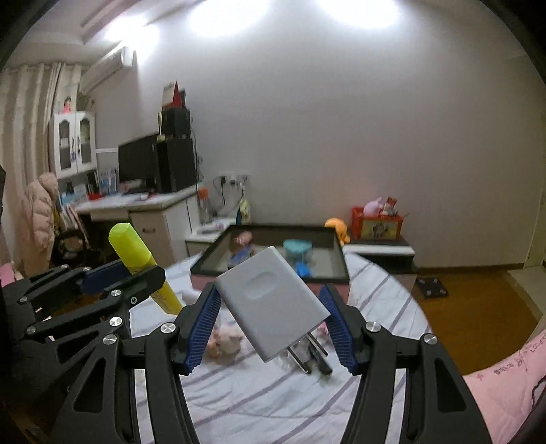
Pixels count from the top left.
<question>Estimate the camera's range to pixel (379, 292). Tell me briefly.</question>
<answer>14 inches.</answer>
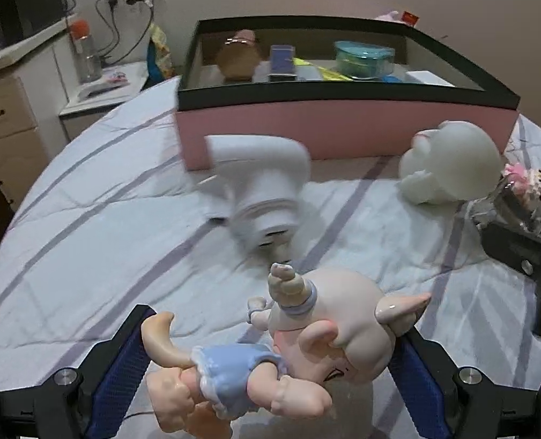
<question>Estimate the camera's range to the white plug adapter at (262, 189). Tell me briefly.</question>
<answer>6 inches.</answer>
